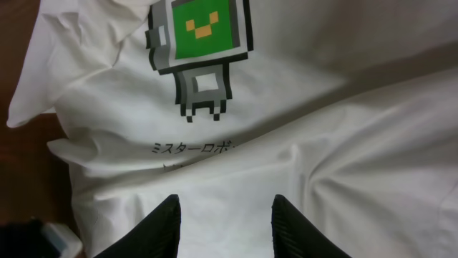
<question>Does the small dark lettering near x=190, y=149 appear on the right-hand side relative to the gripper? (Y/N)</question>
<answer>N</answer>
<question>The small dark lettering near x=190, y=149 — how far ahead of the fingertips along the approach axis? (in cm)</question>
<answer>approximately 12.9cm</answer>
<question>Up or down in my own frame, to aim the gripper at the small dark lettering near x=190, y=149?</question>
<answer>down</answer>
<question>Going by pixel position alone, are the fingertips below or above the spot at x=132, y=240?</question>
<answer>above</answer>
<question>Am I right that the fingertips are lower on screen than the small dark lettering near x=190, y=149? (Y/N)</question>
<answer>Y</answer>
